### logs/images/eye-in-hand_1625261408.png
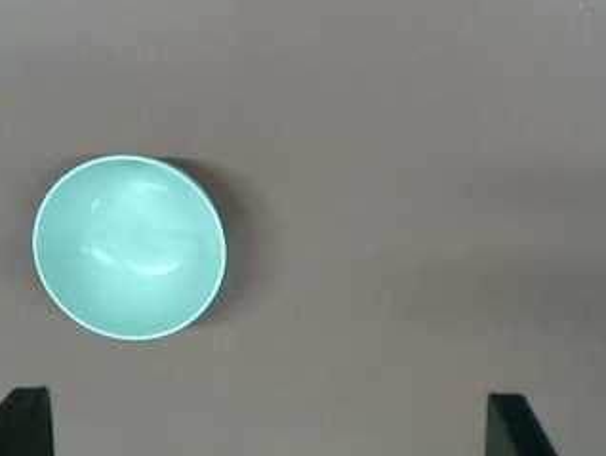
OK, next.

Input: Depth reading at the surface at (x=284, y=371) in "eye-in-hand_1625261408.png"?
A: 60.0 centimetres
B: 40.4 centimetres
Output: A
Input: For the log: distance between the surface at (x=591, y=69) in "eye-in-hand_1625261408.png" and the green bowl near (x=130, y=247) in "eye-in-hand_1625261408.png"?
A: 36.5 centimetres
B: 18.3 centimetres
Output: A
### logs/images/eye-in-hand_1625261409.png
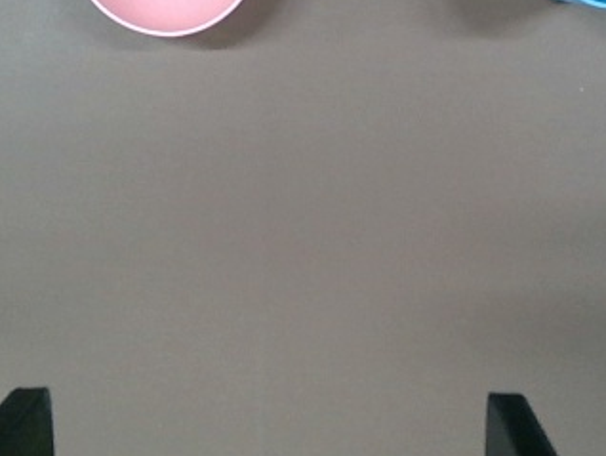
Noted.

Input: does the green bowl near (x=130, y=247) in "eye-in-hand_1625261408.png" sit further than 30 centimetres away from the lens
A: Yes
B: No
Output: A
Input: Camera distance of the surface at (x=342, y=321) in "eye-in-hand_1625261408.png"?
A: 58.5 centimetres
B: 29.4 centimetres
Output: A
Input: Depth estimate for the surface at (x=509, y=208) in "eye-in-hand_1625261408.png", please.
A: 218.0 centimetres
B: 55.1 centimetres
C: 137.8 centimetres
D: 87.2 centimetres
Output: B
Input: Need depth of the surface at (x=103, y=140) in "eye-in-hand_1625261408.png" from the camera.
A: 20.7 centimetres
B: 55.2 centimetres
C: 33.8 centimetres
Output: B
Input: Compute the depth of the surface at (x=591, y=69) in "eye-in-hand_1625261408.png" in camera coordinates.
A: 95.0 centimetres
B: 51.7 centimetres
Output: B
